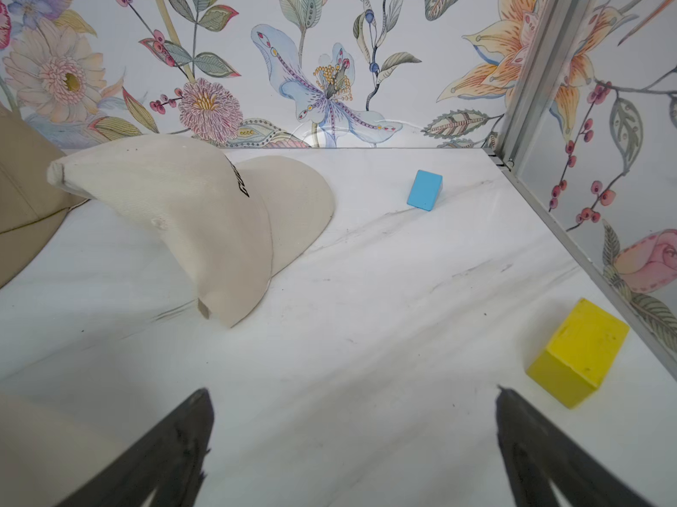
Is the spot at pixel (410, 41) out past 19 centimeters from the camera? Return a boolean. true
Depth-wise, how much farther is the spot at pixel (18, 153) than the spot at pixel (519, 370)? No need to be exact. 9 centimeters, approximately.
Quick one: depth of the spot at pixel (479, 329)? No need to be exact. 21 centimeters, roughly.
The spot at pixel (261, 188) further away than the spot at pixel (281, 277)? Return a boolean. true
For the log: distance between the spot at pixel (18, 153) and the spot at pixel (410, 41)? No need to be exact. That's roughly 45 centimeters.
